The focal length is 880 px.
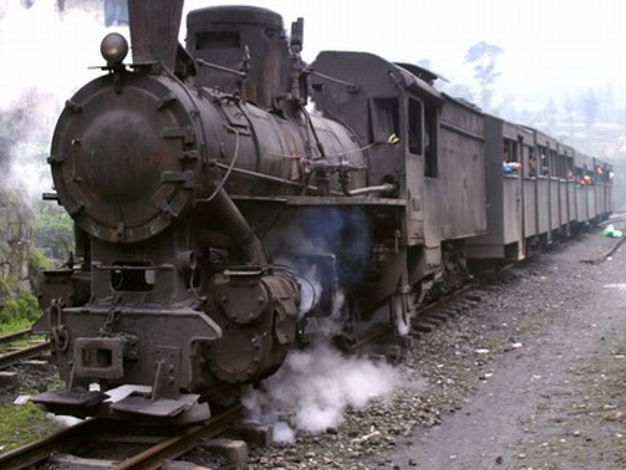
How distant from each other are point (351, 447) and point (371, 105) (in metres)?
4.56

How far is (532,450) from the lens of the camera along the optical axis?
6.29 m

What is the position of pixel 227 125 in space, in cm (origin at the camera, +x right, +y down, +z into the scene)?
(-65, -83, 669)

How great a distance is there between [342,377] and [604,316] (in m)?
6.11

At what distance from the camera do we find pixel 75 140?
21.5 feet

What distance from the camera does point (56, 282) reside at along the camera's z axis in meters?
6.86

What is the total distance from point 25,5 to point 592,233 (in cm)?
2376

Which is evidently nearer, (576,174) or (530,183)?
(530,183)

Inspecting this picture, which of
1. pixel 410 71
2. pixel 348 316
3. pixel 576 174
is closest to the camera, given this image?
pixel 348 316

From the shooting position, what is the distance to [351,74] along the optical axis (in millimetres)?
9981

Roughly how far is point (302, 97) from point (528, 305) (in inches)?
276

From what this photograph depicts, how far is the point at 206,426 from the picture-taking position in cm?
635

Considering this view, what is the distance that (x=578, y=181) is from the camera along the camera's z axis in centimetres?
2923

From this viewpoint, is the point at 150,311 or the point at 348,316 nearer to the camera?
the point at 150,311

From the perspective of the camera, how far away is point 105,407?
6.13 meters

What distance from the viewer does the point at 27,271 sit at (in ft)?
42.4

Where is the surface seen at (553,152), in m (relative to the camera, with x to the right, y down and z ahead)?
(6.29, -2.16, 22.83)

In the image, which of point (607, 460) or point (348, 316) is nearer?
point (607, 460)

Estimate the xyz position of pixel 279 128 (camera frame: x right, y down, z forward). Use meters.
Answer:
(-0.30, -0.93, 7.73)

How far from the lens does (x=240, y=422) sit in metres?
6.68

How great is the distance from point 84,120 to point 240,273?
5.40 feet

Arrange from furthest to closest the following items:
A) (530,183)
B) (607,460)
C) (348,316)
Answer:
(530,183) > (348,316) > (607,460)

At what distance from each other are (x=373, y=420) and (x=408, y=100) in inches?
160
